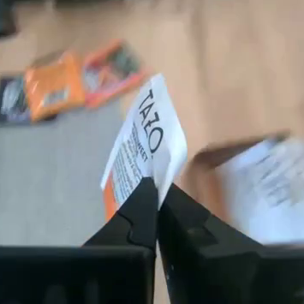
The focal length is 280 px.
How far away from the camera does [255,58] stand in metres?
0.304

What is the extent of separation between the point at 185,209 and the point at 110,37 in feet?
0.962

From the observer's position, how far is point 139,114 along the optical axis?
12.3 cm

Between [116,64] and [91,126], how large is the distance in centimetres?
7.9

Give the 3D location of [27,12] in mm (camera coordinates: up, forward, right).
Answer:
(182, 346, -162)

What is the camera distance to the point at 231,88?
294 millimetres

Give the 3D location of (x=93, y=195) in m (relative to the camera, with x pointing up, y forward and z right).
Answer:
(-0.042, 0.263, -0.056)

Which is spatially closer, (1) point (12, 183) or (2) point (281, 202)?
(2) point (281, 202)

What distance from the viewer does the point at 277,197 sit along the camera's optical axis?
0.196m

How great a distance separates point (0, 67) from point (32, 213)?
0.607 feet

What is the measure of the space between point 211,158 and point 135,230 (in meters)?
0.169

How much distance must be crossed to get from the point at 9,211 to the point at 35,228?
0.109 feet

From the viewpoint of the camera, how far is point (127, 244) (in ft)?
0.197

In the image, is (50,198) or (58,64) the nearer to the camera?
(50,198)

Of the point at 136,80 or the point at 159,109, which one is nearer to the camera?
the point at 159,109

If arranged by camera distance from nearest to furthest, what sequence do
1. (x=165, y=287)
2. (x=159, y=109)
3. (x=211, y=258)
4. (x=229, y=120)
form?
(x=211, y=258) < (x=159, y=109) < (x=165, y=287) < (x=229, y=120)

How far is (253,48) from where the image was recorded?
309 millimetres

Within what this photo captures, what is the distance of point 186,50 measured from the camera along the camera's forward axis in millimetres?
313

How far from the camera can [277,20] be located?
32.0 centimetres

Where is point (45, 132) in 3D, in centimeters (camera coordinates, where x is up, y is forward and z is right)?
(2.1, 28.7, -11.5)

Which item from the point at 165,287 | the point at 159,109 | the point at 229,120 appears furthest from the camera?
the point at 229,120

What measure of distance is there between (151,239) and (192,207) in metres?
0.022

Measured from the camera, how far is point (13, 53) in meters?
0.325
